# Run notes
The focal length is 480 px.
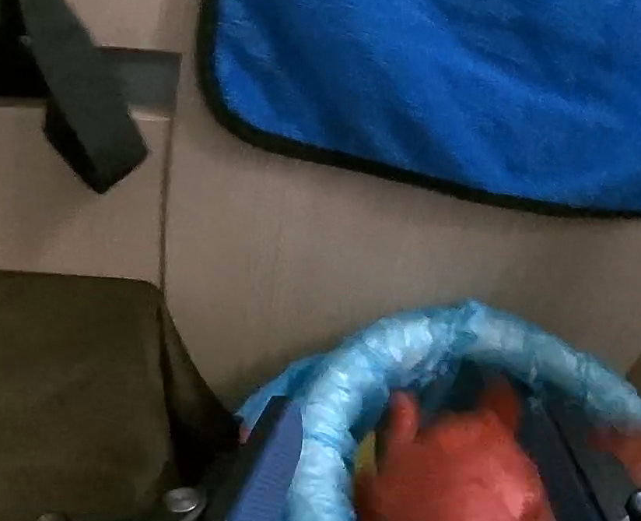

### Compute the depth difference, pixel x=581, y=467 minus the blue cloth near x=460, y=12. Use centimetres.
Roughly -10.1 centimeters.

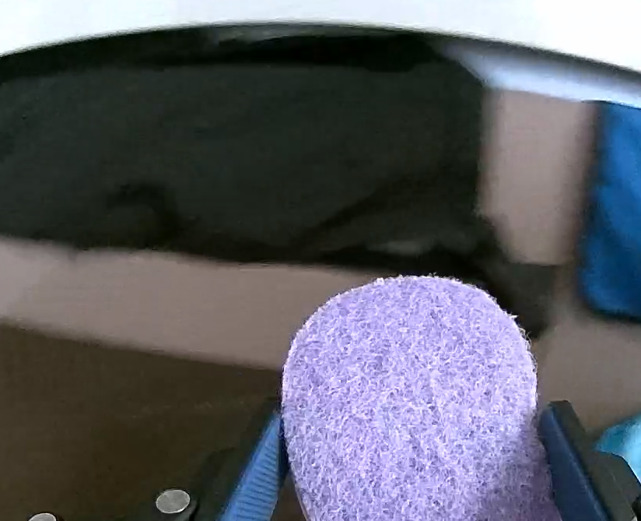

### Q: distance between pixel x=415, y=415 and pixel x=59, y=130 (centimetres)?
Roughly 38.7 centimeters.

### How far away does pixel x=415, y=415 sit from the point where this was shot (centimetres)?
Roughly 10.7 centimeters.

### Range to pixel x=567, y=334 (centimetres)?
Roughly 35.8 centimeters.

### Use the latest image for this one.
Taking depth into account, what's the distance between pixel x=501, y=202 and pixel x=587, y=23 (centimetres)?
Roughly 14.5 centimeters.

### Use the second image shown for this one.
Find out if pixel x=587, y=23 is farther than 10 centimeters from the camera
Yes.

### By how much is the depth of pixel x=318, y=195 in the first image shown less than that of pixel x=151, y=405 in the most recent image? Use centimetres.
13.5 centimeters.

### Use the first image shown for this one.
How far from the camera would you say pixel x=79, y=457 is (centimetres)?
Roughly 16.1 centimeters.

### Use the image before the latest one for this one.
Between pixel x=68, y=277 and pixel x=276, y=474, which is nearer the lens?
Pixel x=276, y=474.

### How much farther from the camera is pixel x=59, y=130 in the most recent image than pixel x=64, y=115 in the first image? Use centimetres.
20.3 centimeters.

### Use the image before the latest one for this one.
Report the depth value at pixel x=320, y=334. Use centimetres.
Roughly 28.6 centimeters.

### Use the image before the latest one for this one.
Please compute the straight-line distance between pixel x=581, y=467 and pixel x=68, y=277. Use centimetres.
Roughly 25.1 centimeters.

